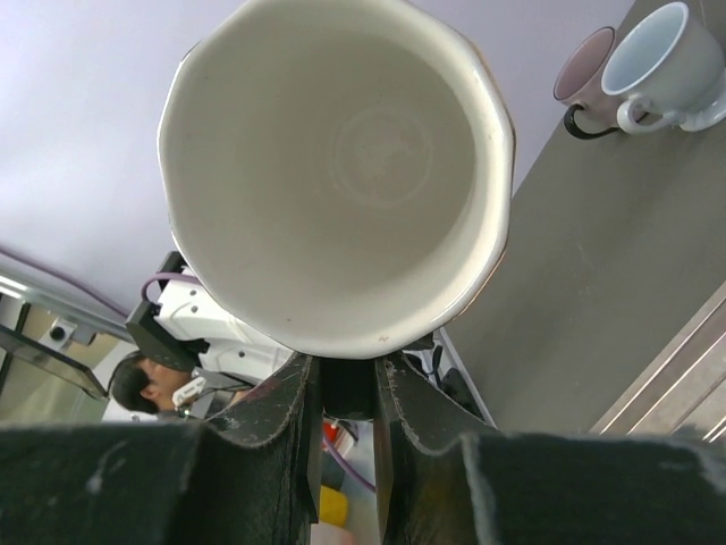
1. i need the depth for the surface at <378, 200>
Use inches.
Approximately 5.7 in.
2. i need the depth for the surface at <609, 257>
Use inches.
The surface at <609, 257> sits about 18.3 in away.
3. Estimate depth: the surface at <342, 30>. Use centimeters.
10.1 cm.
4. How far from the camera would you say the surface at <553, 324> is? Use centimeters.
50.2 cm, roughly.
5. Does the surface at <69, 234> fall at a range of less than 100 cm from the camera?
Yes
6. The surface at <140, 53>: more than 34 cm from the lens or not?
Yes
